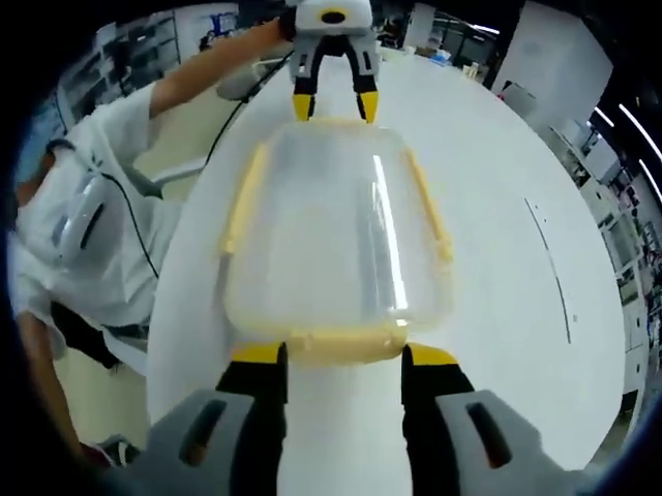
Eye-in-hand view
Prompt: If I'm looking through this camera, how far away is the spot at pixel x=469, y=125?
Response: 16.8 inches

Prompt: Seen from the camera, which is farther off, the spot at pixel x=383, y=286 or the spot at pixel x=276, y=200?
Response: the spot at pixel x=276, y=200

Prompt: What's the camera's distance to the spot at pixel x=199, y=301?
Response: 6.8 inches

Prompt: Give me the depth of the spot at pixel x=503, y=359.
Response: 6.7 inches

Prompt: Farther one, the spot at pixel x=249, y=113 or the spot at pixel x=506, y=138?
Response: the spot at pixel x=506, y=138

